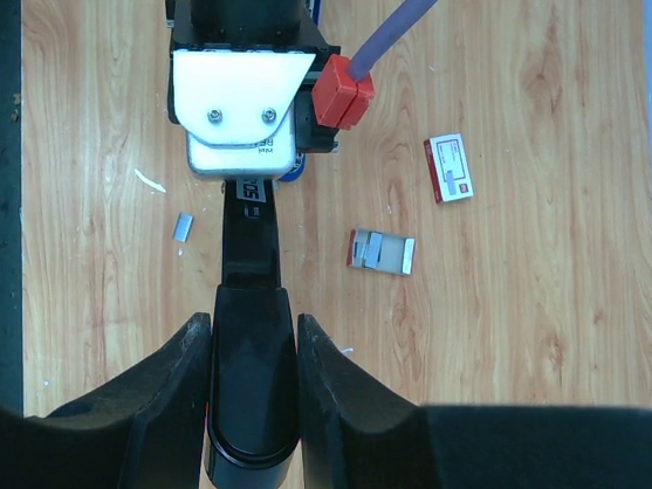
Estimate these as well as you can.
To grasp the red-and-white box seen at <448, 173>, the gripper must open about 4.3 cm.
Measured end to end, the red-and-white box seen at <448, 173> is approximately 6.9 cm.
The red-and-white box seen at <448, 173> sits 48.1 cm from the camera.
